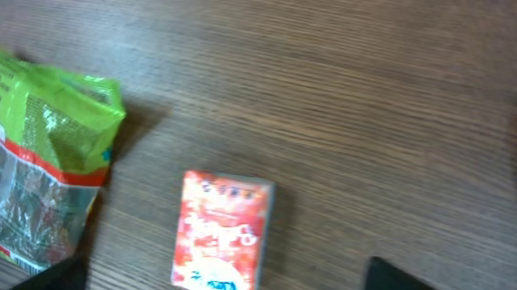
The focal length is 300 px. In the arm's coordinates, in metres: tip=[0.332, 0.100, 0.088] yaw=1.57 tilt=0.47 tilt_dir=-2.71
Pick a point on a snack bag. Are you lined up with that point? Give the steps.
Snack bag: pixel (227, 199)
Spot straight below the gripper: (252, 223)
Offset right in the picture ≈ -0.014 m
Offset up in the picture ≈ 0.013 m
Picture right, in the arm's axes = (cos(yaw), sin(yaw)) = (cos(1.57), sin(1.57)) = (0.001, 1.000)
Picture up, in the arm's axes = (-sin(yaw), cos(yaw)) = (-1.000, 0.001)
Move = offset right · picture right + offset up · picture up = -0.014 · (0.001, 1.000) + 0.013 · (-1.000, 0.001) = (-0.013, -0.014) m
Goal = tip + move = (0.332, 0.100) + (-0.013, -0.014) = (0.319, 0.086) m
Length of the move = √((-0.013)² + (-0.014)²) = 0.019 m
Lined up (within 0.02 m)? 0.019 < 0.02, so yes
